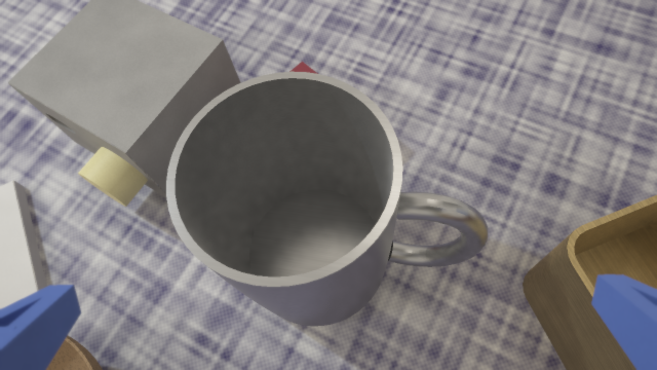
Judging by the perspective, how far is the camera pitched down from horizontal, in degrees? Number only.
65
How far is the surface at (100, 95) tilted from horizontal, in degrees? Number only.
0
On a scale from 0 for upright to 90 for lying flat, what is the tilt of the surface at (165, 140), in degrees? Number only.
0
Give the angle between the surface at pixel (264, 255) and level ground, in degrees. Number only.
0
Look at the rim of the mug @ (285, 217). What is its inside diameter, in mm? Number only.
74
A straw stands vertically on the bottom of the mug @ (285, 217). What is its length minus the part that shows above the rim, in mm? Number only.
93
